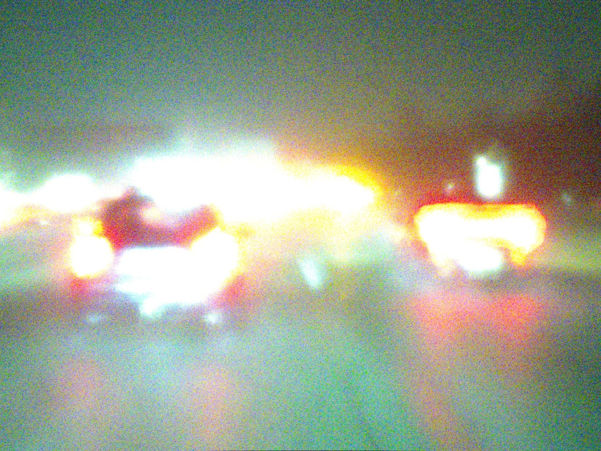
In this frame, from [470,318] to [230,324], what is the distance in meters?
3.51

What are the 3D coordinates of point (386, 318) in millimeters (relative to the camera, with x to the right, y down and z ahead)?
(940, 1007, 14089)

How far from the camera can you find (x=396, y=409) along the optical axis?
8.59 m

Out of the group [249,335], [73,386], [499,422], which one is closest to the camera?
[499,422]

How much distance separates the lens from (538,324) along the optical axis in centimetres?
1313

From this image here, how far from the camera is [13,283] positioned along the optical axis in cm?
1122

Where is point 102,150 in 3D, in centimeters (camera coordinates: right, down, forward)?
(-174, -65, 1130)

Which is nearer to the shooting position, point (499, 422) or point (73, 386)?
point (499, 422)

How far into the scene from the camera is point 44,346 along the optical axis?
11.3 meters

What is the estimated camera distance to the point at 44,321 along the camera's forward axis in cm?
1129

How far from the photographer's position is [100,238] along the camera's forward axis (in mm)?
11441

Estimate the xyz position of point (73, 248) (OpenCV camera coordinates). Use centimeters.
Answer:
(-202, 20, 1143)

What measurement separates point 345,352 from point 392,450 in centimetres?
395

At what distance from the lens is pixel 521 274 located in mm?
17511

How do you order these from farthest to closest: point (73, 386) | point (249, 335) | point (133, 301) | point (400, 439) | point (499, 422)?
point (249, 335) > point (133, 301) > point (73, 386) > point (499, 422) > point (400, 439)

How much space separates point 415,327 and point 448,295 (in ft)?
11.6

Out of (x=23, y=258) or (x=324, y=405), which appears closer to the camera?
(x=324, y=405)

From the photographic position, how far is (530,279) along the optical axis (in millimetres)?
17550

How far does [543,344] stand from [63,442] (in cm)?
571

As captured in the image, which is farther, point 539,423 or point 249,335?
point 249,335

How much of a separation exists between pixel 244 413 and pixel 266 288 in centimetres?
322

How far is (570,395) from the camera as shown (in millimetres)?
9248

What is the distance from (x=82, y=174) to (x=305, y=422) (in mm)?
4219
